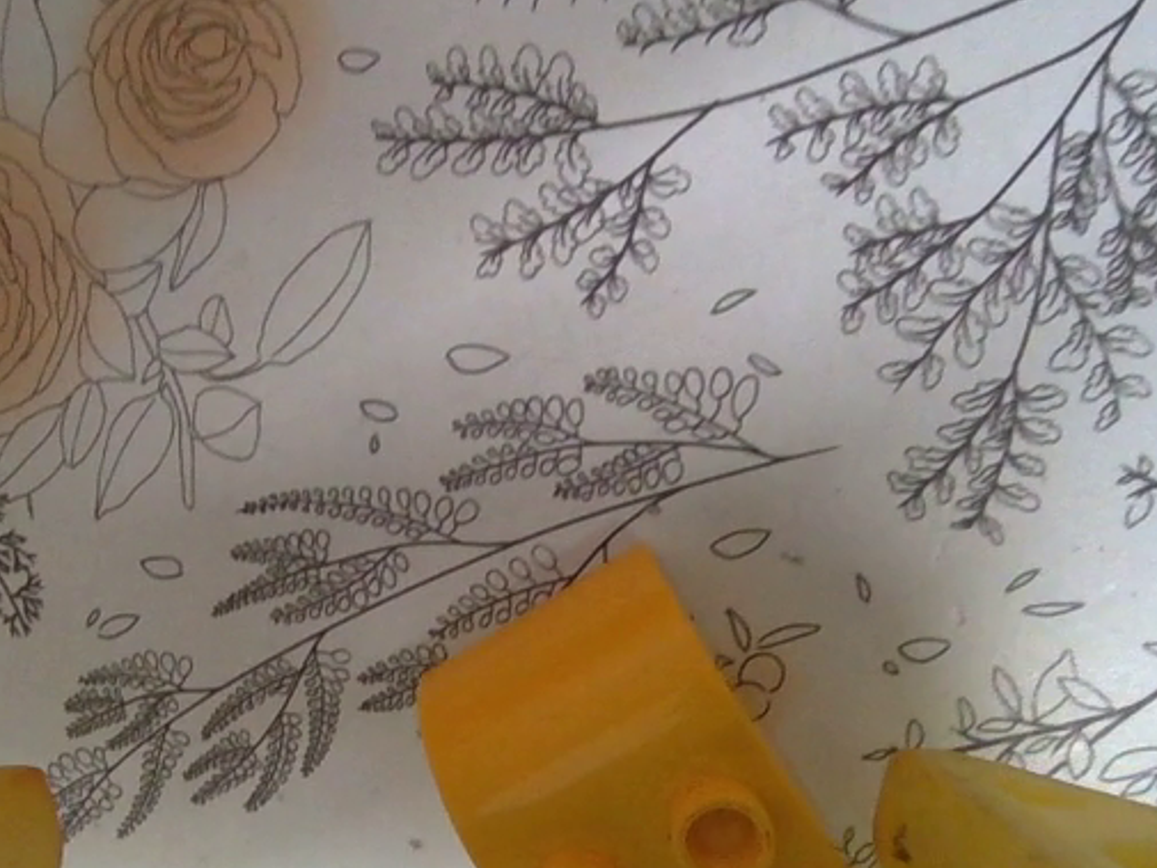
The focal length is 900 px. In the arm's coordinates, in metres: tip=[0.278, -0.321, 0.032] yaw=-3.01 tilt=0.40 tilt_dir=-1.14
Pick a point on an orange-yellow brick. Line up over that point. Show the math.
Orange-yellow brick: at (647, 811)
Spot straight below the gripper: (464, 804)
Error right in the image ≈ 0.019 m
Error up in the image ≈ 0.003 m
Image right, in the arm's axes = (cos(yaw), sin(yaw)) = (cos(-3.01), sin(-3.01)) = (-0.991, -0.131)
Image up, in the arm's axes = (-sin(yaw), cos(yaw)) = (0.131, -0.991)
Move = error right × image right + error up × image up = 0.019 × (-0.991, -0.131) + 0.003 × (0.131, -0.991) = (-0.018, -0.005) m
New position = tip + move = (0.278, -0.321) + (-0.018, -0.005) = (0.260, -0.326) m
Length of the move = √((-0.018)² + (-0.005)²) = 0.019 m
Lined up before the move (within 0.02 m)? 0.019 < 0.02, so yes
